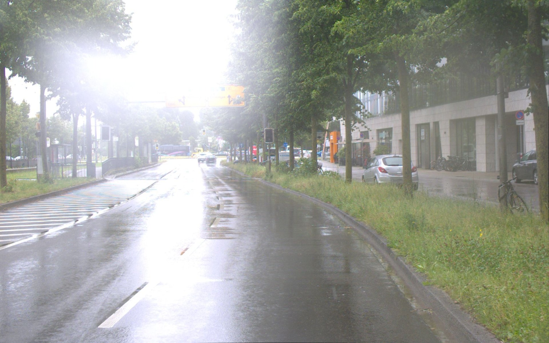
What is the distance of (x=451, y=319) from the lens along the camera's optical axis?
896 cm

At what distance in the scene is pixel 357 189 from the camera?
28.9m

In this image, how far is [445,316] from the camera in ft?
30.2

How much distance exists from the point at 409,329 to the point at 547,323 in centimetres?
165

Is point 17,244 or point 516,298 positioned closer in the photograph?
point 516,298

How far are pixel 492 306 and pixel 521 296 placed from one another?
0.86ft

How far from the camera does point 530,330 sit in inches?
291

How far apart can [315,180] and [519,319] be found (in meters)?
31.7

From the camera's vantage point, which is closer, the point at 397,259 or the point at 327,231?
the point at 397,259

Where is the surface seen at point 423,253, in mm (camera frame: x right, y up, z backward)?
(1948, -1100, -12667)

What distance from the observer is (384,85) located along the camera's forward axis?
3437 cm

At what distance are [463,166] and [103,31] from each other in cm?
3110

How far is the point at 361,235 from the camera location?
2275 centimetres

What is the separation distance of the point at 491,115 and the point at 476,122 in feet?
13.3

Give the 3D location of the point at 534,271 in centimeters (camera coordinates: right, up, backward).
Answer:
(274, -107, -1023)

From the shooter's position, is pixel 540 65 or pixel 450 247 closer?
pixel 450 247

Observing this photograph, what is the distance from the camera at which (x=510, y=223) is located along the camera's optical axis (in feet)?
54.2

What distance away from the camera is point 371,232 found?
19701 mm

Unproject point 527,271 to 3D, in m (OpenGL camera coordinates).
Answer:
(2.61, -1.05, -10.03)

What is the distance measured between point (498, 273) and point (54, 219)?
14.7 metres

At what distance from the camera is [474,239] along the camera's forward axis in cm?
1350

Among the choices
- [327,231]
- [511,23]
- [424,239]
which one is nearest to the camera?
[424,239]

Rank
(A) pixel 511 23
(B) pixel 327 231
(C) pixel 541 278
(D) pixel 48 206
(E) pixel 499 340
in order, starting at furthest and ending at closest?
(B) pixel 327 231 > (D) pixel 48 206 > (A) pixel 511 23 > (C) pixel 541 278 > (E) pixel 499 340
